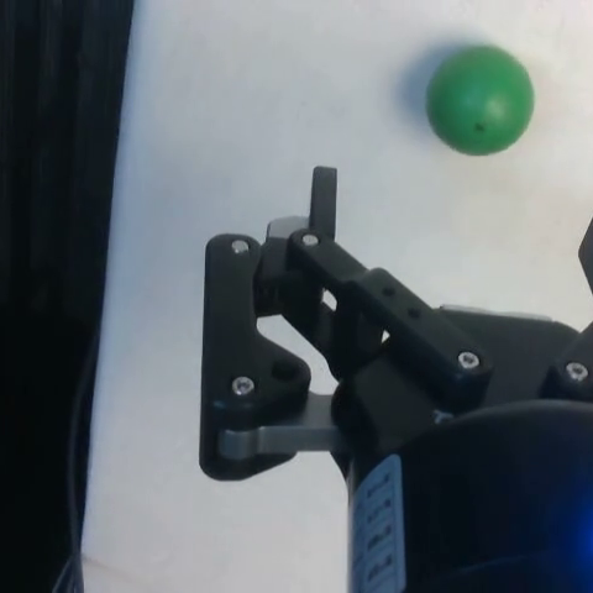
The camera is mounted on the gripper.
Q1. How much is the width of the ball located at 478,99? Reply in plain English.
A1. The true width of the ball located at 478,99 is 0.043 metres.

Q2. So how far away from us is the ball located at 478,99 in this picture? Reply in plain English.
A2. Along the camera's viewing axis, the ball located at 478,99 is 0.293 metres out.

